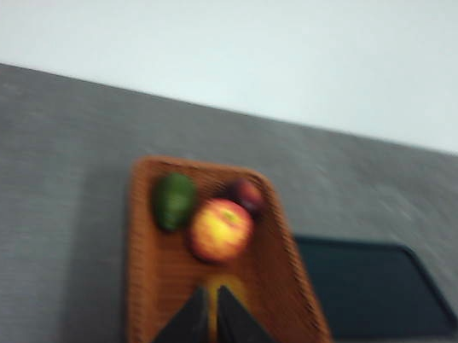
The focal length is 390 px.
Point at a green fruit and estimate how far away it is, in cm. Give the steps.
Position in the image: (172, 200)
Opposite edges: (173, 172), (173, 230)
Apparent size = 230 − 172 = 58 px
Physical size ≈ 7.4 cm
Depth = focal length × physical size / apparent size = 390 × 7.4 / 58 = 49.8 cm
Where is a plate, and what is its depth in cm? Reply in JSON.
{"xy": [373, 287], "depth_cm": 54.2}
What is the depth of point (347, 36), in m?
0.741
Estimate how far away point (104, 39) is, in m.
0.678
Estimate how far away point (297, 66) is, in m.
0.770
